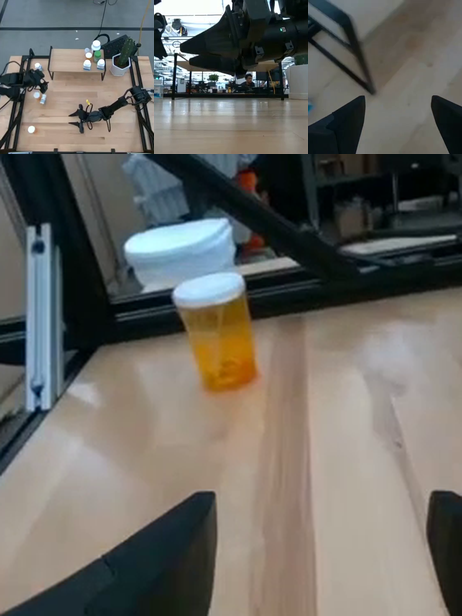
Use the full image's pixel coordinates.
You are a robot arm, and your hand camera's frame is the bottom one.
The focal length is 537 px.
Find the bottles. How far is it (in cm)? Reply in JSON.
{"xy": [216, 329], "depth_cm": 33.4}
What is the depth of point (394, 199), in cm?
381.8
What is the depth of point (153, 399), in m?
0.362
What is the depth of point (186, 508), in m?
0.096
